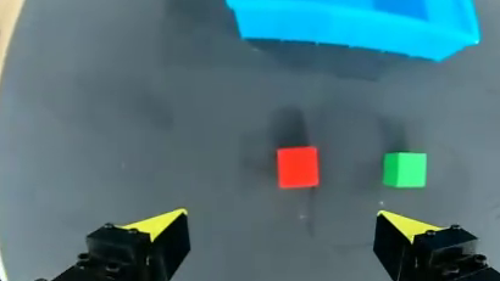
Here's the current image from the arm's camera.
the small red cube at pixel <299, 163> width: 3.0 centimeters
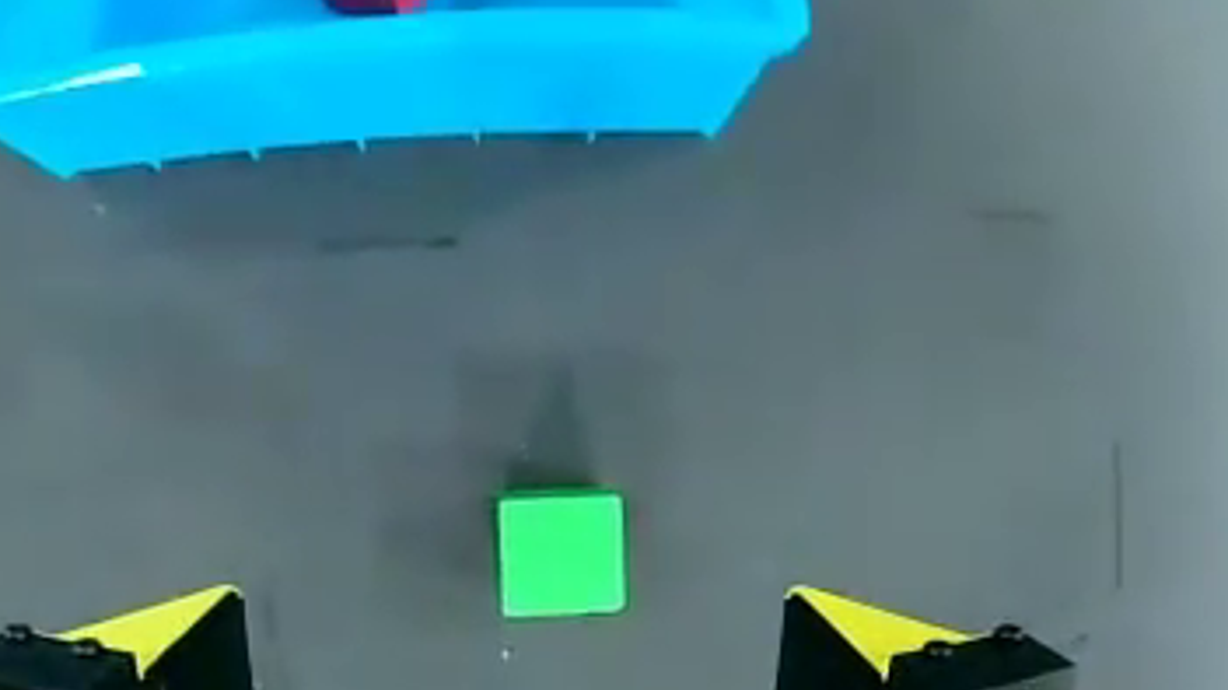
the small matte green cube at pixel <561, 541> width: 3.0 centimeters
